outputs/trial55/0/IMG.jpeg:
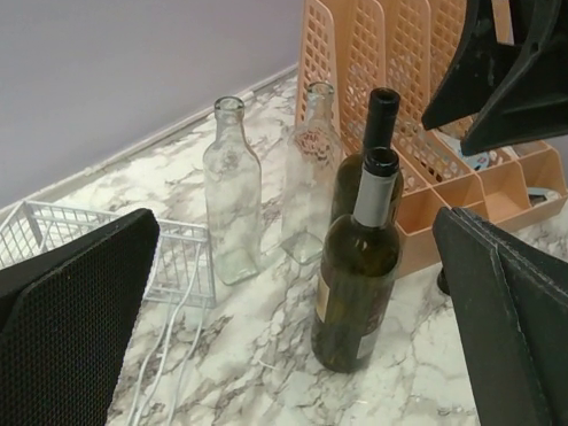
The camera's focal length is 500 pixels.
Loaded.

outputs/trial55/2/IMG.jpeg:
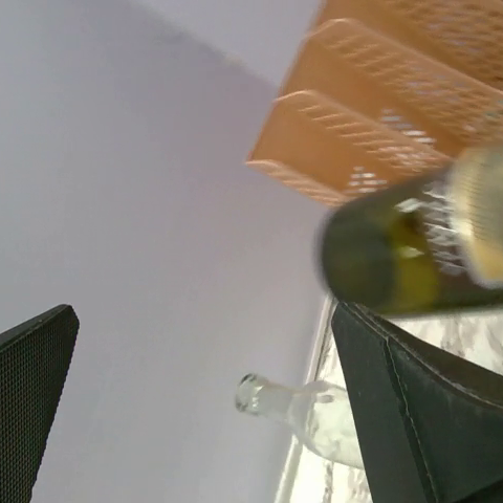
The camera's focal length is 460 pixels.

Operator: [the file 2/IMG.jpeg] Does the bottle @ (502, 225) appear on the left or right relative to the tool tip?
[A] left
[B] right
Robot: B
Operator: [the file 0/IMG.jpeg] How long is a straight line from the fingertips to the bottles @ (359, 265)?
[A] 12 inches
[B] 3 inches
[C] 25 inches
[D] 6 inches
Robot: A
